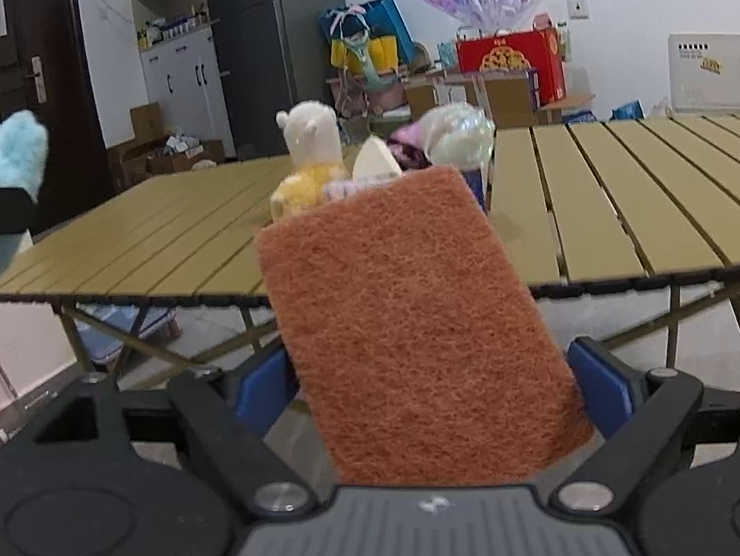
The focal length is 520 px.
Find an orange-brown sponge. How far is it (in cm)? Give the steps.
Location: (432, 369)
Edges: (303, 388), (532, 299)
Apparent span = sqrt((532 - 303)**2 + (388 - 299)**2) = 246 px
True span ~ 6.1 cm
Distance = focal length * true span / apparent span = 520 * 6.1 / 246 = 12.9 cm
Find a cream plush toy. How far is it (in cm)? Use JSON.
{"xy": [312, 136], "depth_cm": 49.8}
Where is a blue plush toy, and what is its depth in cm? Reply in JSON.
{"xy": [14, 158], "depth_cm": 16.0}
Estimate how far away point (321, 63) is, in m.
2.525
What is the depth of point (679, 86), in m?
2.020
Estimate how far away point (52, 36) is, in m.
2.665
